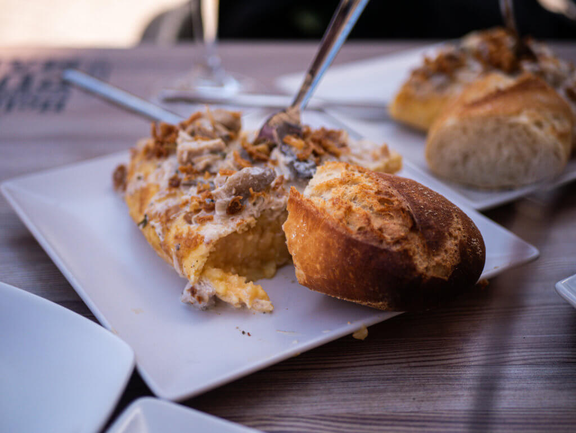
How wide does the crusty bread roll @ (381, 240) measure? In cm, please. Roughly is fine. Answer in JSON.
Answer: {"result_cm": 6}
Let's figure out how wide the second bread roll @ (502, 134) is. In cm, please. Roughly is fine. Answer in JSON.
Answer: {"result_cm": 7}
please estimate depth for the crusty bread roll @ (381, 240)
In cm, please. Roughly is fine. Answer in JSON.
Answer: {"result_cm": 37}
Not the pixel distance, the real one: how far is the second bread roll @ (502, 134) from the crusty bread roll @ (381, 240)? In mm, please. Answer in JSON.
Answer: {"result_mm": 171}
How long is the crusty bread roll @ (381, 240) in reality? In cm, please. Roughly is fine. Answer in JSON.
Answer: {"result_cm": 10}
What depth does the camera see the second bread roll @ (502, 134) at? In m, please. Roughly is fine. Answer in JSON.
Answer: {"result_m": 0.50}
